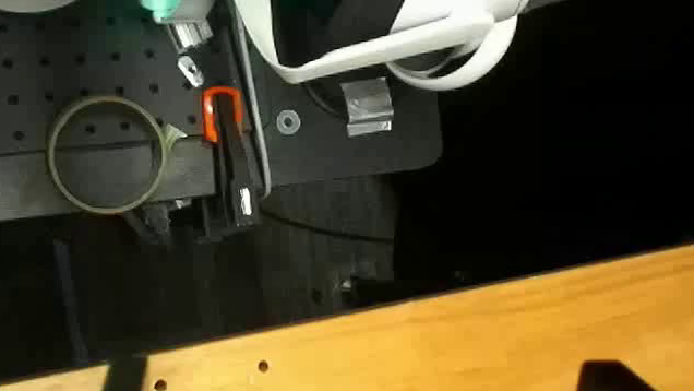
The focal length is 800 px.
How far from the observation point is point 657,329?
0.721 metres

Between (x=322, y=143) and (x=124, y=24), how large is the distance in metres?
0.168

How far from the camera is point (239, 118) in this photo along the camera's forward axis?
571 mm

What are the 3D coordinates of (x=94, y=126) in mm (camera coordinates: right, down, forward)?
(-176, -49, 545)

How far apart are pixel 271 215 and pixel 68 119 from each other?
0.984 meters

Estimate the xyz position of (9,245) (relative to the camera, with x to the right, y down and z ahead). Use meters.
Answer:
(-0.586, 0.083, 1.322)

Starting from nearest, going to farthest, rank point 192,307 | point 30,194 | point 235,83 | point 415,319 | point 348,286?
point 30,194, point 235,83, point 415,319, point 192,307, point 348,286

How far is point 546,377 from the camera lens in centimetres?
67.8

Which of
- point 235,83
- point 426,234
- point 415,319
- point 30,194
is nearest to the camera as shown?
point 30,194

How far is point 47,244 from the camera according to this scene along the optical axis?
134.9 cm

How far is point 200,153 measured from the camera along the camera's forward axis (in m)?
0.578

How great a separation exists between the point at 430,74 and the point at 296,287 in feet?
3.303

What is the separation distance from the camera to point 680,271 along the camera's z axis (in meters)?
0.732

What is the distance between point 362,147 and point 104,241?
0.891 metres

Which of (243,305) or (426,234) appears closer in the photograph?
(426,234)

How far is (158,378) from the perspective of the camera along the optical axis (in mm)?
553

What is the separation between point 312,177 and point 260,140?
55 millimetres

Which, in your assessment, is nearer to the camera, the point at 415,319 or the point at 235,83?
the point at 235,83

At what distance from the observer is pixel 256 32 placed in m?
0.560

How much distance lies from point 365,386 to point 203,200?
18.9 cm

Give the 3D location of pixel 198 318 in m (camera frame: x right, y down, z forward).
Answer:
(-0.276, 0.228, 1.456)

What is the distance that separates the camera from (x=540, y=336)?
0.677 metres

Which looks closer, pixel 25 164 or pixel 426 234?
pixel 25 164
